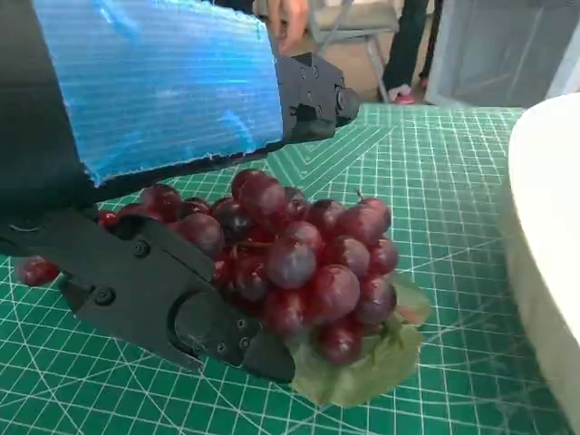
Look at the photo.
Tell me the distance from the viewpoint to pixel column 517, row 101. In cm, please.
It's roughly 151.4 cm from the lens.
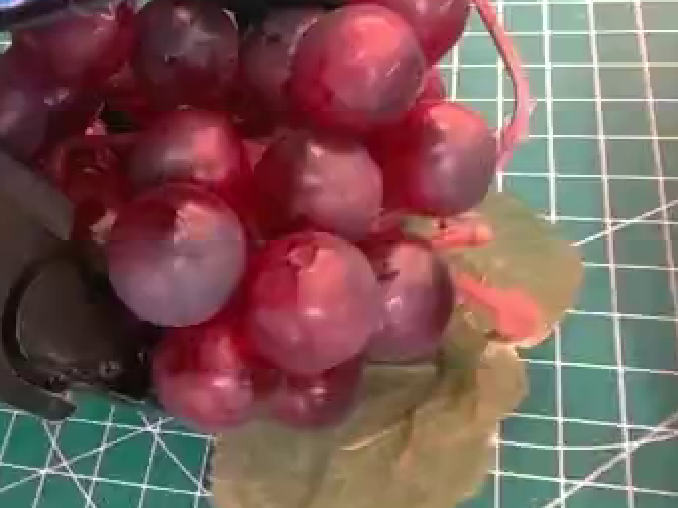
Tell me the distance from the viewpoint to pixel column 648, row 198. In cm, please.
It's roughly 14.8 cm from the lens.
